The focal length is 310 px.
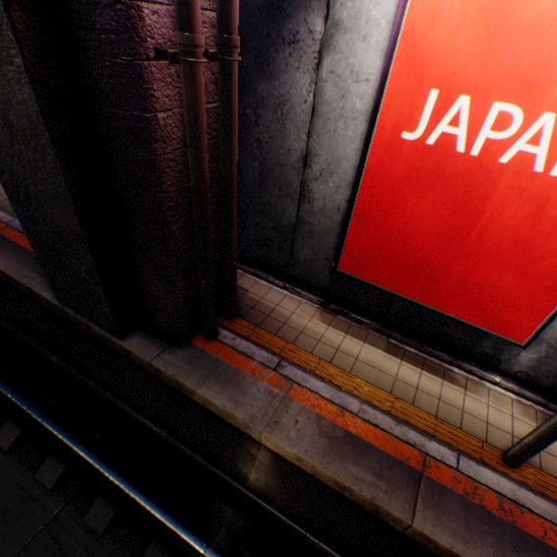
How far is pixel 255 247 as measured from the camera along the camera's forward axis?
6342 mm

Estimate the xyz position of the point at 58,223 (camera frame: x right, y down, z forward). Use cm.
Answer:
(-272, -66, 405)

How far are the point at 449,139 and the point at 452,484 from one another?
4.05 meters

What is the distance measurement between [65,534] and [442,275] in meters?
5.90

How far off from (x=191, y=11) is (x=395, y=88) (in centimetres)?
199

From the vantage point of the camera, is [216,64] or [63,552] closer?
[216,64]

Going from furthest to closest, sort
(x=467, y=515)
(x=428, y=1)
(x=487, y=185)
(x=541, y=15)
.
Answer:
1. (x=467, y=515)
2. (x=487, y=185)
3. (x=428, y=1)
4. (x=541, y=15)

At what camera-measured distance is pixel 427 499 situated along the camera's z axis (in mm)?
3589

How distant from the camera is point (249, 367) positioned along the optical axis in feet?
15.9

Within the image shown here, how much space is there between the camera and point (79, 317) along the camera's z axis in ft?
17.5

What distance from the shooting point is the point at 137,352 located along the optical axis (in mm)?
4886

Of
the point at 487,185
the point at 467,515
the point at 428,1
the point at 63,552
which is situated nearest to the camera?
the point at 428,1

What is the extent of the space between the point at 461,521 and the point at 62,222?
19.4ft

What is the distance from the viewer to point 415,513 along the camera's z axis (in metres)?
3.47

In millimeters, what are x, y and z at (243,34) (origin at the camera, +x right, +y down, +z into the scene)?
(-464, -3288, 4438)

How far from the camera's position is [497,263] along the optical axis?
354 centimetres

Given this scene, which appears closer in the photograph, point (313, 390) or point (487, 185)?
point (487, 185)

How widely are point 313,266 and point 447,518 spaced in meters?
4.02

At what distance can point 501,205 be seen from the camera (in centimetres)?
324

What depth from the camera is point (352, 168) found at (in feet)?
14.9

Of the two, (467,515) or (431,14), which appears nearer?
(431,14)

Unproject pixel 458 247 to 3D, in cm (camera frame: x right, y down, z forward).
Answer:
(214, -36, 368)

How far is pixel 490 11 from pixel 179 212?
3531 mm
